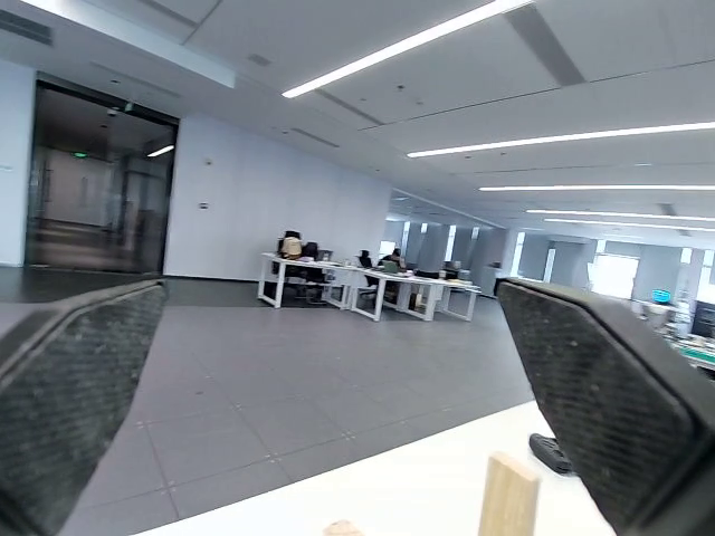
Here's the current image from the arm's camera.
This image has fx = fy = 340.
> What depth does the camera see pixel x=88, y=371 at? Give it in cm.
roughly 7.6cm
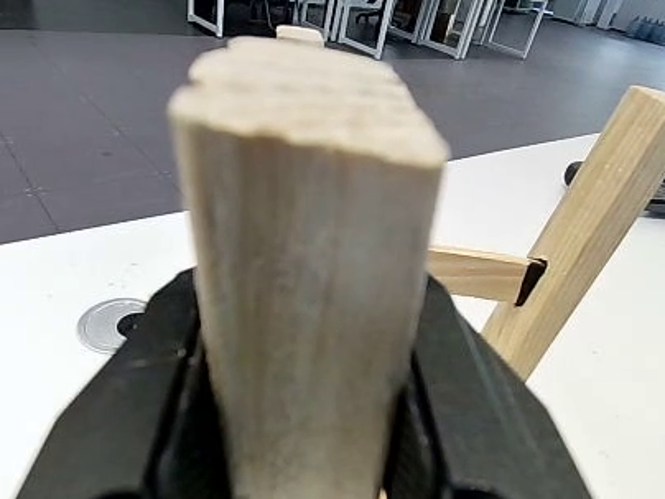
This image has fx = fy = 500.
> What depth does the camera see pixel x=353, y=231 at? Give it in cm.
roughly 5.2cm
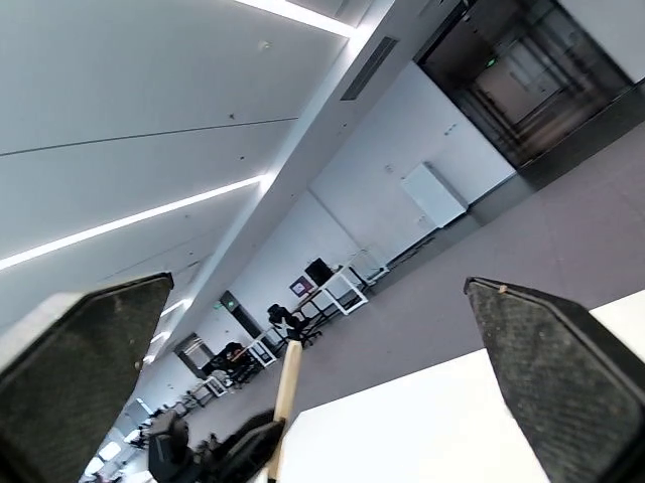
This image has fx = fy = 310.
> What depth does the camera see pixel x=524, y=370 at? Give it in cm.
roughly 6.9cm
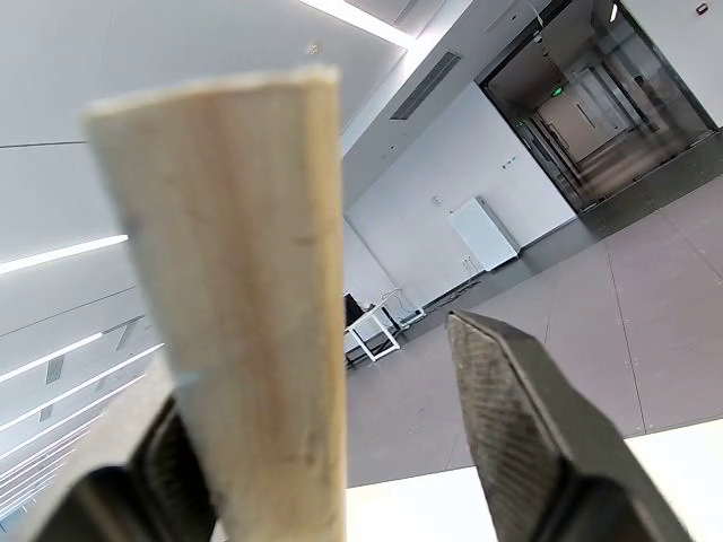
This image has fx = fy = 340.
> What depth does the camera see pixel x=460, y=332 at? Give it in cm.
roughly 8.5cm
